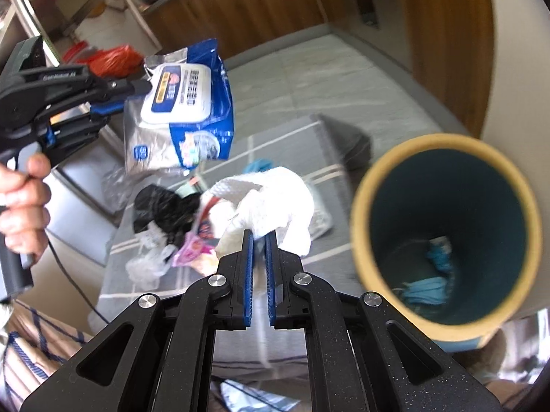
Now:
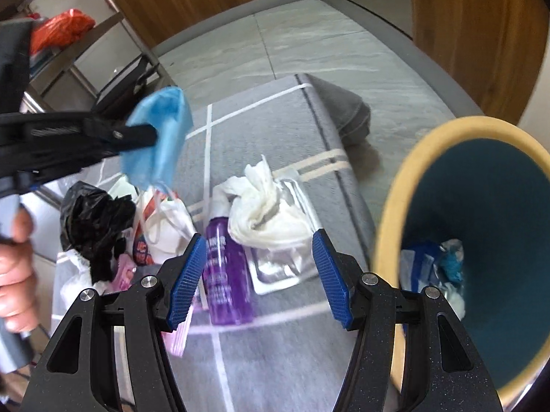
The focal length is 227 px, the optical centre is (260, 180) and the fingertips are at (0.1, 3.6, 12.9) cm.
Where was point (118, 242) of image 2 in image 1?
[187, 224]
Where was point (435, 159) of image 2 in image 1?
[395, 166]
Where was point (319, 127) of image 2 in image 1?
[326, 152]
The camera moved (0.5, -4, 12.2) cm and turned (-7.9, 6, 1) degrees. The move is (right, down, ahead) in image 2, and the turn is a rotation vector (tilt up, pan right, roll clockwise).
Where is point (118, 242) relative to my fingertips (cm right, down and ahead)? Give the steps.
Same point in image 1: (187, 224)
Lens distortion: too large to triangulate
Depth ≈ 19.4 cm
Right of the camera ≈ -14.7 cm
Down from the camera ≈ 6.4 cm
From the fingertips = (right, down, depth) - fingertips = (-14.7, 6.4, 19.4) - (0.1, 3.6, 12.9) = (-14.8, 2.8, 6.5) cm
Would closing now pinch that exact spot? no
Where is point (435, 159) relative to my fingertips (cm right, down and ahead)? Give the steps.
Same point in image 1: (395, 166)
Lens distortion: too large to triangulate
Depth ≈ 14.1 cm
Right of the camera ≈ 14.1 cm
Down from the camera ≈ -1.7 cm
From the fingertips = (right, down, depth) - fingertips = (14.1, -1.7, 14.1) - (0.1, 3.6, 12.9) = (14.0, -5.3, 1.2) cm
Would closing now pinch that exact spot? no
